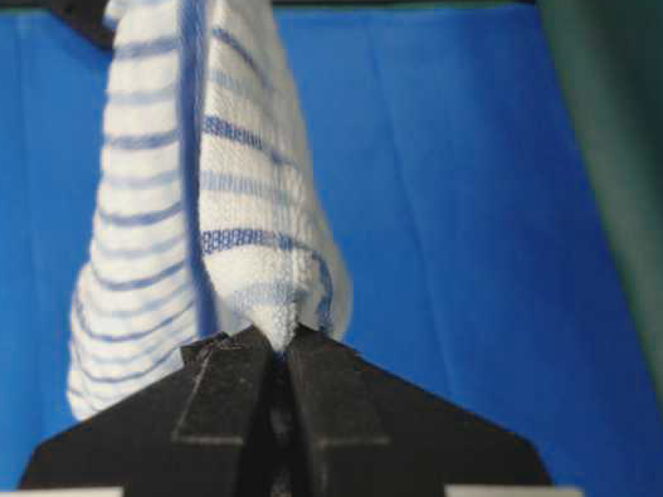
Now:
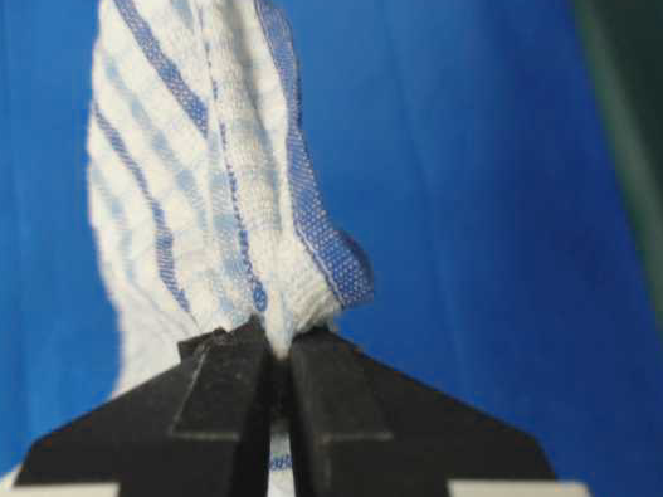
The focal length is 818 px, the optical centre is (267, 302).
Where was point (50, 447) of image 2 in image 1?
on the gripper
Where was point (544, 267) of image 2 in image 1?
[540, 317]
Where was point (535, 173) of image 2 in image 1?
[530, 226]
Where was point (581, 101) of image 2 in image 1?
[574, 156]
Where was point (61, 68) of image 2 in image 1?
[79, 138]
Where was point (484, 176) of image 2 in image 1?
[481, 231]
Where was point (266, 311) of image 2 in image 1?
moved
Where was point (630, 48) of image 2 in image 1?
[619, 106]
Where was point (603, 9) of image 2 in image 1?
[592, 69]
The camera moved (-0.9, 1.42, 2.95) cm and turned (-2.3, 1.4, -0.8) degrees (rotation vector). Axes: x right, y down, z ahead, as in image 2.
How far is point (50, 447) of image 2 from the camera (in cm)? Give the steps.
Match in image 1: it moves with the camera, so can't triangulate
Depth by eye ≈ 8.5 cm
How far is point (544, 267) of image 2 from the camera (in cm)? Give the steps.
Match in image 1: (540, 317)
Lens distortion: small
Without the rotation = (540, 317) rotated by (2.3, -1.4, 0.8) degrees = (518, 288)
Shift in x = 518 - 544 = -26 px
Pixels from centre = 518 - 267 = 251 px
Depth = (focal length * move right - pixels from centre * move ahead) / shift = (818 * (-0.9) - 251 * 2.95) / (-26) = (-736.2 - 740.45) / (-26) = -1476.65 / (-26) = 56.8 cm
